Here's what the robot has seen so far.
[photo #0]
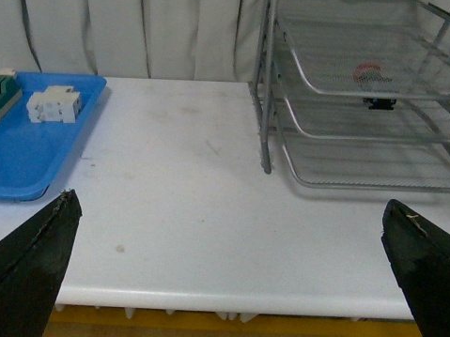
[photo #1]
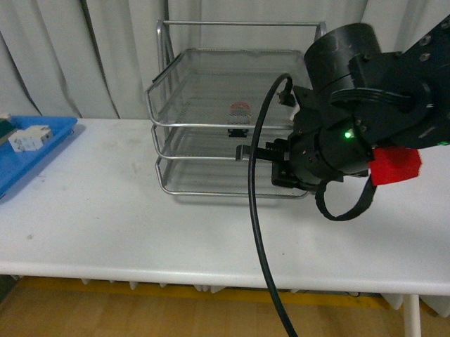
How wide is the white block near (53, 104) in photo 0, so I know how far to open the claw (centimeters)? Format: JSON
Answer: {"estimate_cm": 8.7}
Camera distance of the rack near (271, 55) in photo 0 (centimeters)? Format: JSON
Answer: {"estimate_cm": 49.5}
